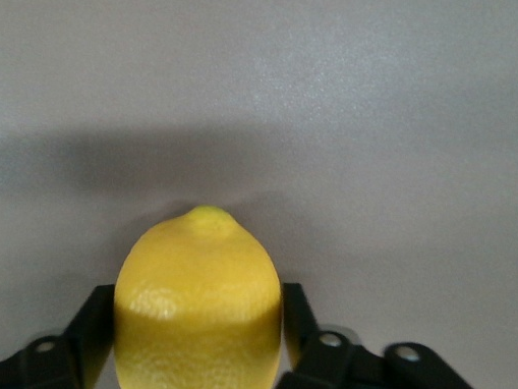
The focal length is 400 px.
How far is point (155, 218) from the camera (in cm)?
17.9
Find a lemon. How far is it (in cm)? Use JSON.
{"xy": [197, 297], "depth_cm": 13.3}
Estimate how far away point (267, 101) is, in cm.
17.3
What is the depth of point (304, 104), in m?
0.17
